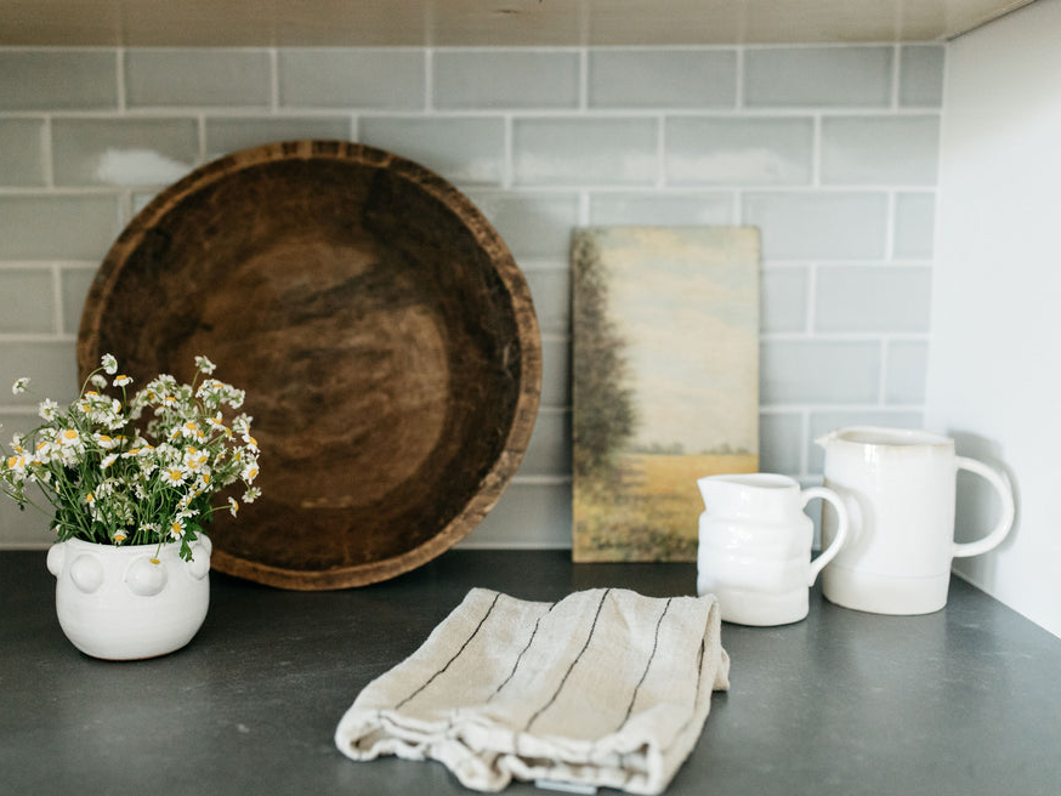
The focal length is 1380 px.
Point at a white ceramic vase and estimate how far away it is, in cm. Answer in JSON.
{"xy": [130, 597], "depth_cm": 108.4}
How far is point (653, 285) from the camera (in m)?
1.372
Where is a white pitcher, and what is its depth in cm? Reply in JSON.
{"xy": [898, 518], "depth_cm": 119.9}
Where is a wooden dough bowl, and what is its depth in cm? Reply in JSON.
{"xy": [335, 351], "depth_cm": 137.2}
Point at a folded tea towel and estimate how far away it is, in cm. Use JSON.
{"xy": [549, 689], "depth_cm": 97.9}
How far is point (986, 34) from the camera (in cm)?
127.3
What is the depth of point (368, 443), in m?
1.366
